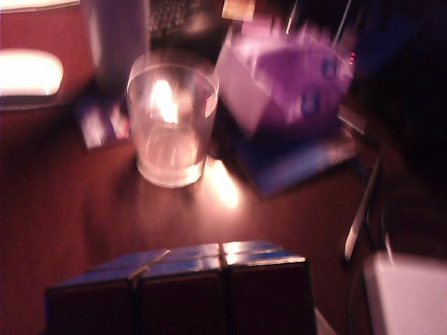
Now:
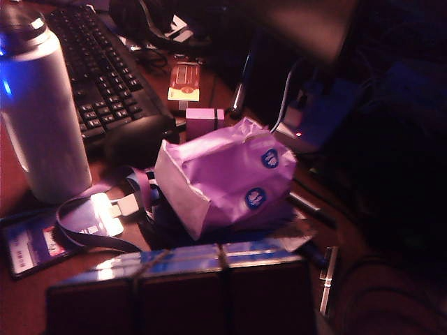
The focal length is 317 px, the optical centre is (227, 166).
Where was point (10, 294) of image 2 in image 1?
[82, 161]
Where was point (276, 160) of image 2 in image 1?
[334, 73]
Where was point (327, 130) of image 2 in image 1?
[381, 61]
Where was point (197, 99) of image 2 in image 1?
[251, 18]
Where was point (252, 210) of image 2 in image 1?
[305, 118]
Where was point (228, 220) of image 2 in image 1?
[283, 120]
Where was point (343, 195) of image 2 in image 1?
[389, 123]
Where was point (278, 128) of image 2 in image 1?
hidden
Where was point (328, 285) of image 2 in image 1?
[368, 193]
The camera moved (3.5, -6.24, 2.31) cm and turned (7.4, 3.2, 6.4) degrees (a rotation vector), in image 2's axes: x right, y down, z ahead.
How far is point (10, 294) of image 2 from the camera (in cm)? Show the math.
Match in image 1: (82, 161)
Lens distortion: small
With the camera's turn undone = (82, 161) rotated by (-7.4, -3.2, -6.4) degrees = (61, 220)
Shift in y = 220 - 294 = -74 px
Pixels from centre = 220 - 166 = 54 px
Depth = (focal length * move down - pixels from centre * move ahead) / shift = (317 * (-6.24) - 54 * 2.31) / (-74) = (-1978.08 - 124.74) / (-74) = -2102.82 / (-74) = 28.4 cm
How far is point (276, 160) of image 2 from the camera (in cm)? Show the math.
Match in image 1: (334, 73)
Lens distortion: small
With the camera's turn undone = (334, 73) rotated by (-7.4, -3.2, -6.4) degrees = (303, 107)
Shift in y = 107 - 160 = -53 px
Pixels from centre = 107 - 166 = -59 px
Depth = (focal length * move down - pixels from centre * move ahead) / shift = (317 * (-6.24) - (-59) * 2.31) / (-53) = (-1978.08 - (-136.29)) / (-53) = -1841.79 / (-53) = 34.8 cm
